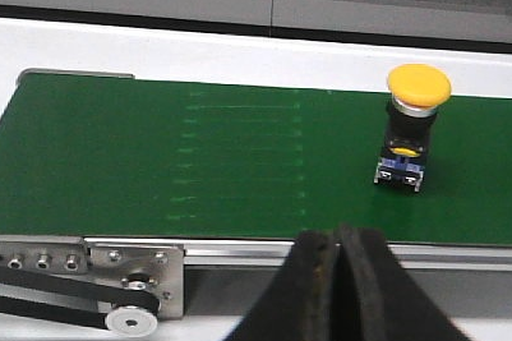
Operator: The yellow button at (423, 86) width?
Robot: roughly 34 millimeters
